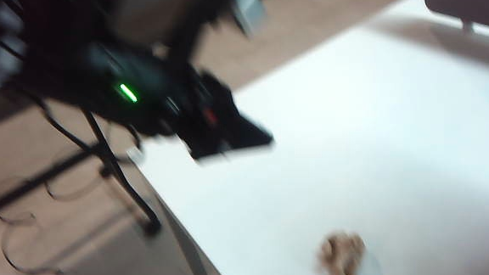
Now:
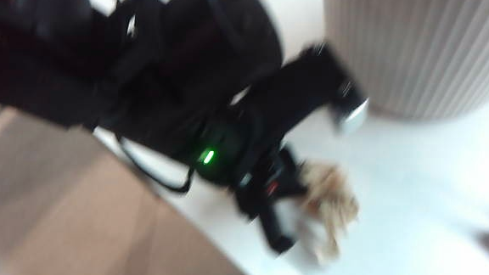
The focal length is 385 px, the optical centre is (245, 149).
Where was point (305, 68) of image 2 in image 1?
moved
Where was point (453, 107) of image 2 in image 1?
out of view
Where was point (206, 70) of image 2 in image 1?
moved
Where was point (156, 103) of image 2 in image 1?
moved
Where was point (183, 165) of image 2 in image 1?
moved
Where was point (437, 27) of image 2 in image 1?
out of view
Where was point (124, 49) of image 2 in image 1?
moved
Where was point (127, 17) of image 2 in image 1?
moved
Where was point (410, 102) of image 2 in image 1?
out of view
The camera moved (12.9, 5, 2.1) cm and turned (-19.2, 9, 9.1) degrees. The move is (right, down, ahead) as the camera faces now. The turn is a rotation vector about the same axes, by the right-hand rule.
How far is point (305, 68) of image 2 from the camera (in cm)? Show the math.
Match in image 1: it moved, so can't triangulate
Depth ≈ 25.8 cm
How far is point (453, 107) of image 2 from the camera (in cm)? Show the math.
Match in image 1: out of view, so can't triangulate
Depth ≈ 35.1 cm
